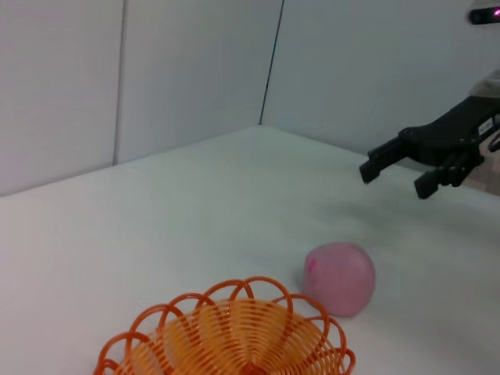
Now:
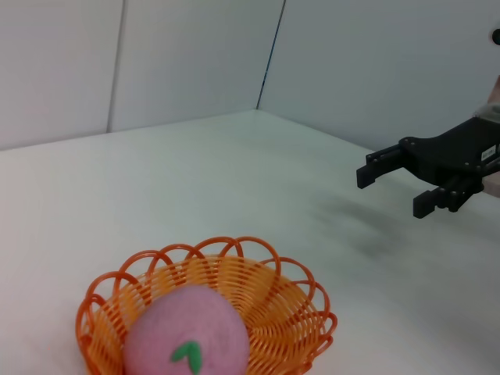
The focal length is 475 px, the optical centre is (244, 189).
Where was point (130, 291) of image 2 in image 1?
[143, 350]
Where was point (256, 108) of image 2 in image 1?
[259, 124]
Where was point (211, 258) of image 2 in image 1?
[221, 303]
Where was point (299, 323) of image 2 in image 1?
[317, 362]
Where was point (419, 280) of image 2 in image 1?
[437, 297]
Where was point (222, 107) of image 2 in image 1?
[225, 125]
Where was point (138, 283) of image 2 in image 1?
[150, 341]
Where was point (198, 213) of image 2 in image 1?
[207, 246]
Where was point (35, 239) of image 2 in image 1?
[47, 293]
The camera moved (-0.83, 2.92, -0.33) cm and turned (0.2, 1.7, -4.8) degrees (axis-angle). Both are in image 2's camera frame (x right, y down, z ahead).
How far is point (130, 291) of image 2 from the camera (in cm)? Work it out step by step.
In image 1: (143, 350)
Lens distortion: small
Without the rotation = (143, 350) rotated by (-0.2, -1.7, 4.8) degrees = (115, 343)
Shift in y = 343 − 291 = 52 px
Pixels from centre = 343 − 189 = 154 px
Depth = (focal length × move down − pixels from centre × move ahead) ÷ shift = (475 × 2.92 − 154 × (-0.33)) ÷ 52 = (1387 − (-50.82)) ÷ 52 = 1437.82 ÷ 52 = 27.7 cm
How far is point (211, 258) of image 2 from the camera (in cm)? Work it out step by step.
In image 1: (221, 303)
Lens distortion: small
Without the rotation = (221, 303) rotated by (-0.2, -1.7, 4.8) degrees = (197, 302)
Shift in y = 302 − 258 = 44 px
Pixels from centre = 302 − 189 = 113 px
Depth = (focal length × move down − pixels from centre × move ahead) ÷ shift = (475 × 2.92 − 113 × (-0.33)) ÷ 44 = (1387 − (-37.29)) ÷ 44 = 1424.29 ÷ 44 = 32.4 cm
